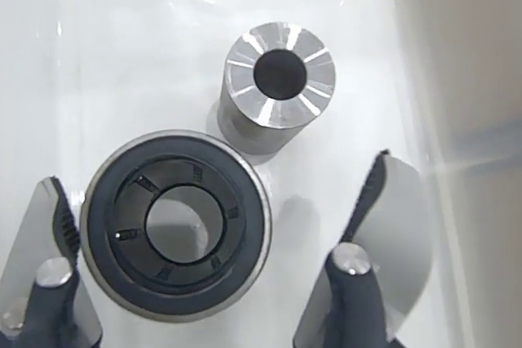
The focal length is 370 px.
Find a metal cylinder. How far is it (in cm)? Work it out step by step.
Pixel: (278, 79)
Edges: (222, 82), (331, 97)
Apparent size = √((331 − 222)² + (97 − 82)²) = 110 px
Real size ≈ 3.7 cm
Distance = focal length × real size ÷ apparent size = 370 × 3.7 ÷ 110 = 12.4 cm
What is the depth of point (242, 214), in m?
0.099
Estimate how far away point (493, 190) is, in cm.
13.8
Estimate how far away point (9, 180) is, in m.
0.147
